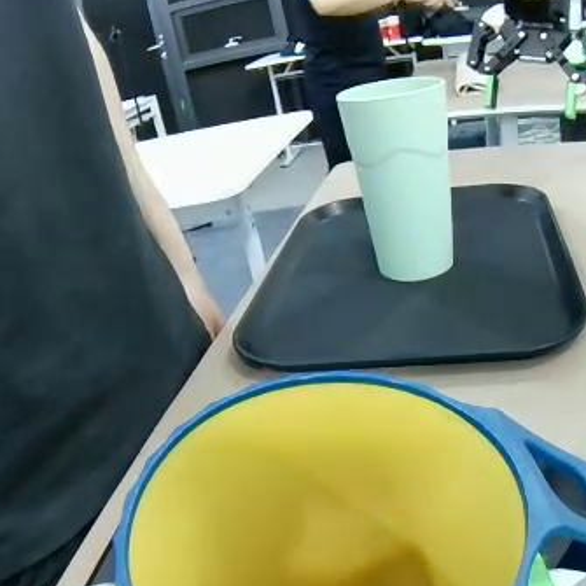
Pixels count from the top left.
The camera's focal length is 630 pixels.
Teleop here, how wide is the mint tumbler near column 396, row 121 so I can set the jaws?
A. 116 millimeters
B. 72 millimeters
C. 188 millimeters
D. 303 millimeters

B

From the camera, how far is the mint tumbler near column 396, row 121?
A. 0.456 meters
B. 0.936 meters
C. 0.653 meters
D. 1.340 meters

A

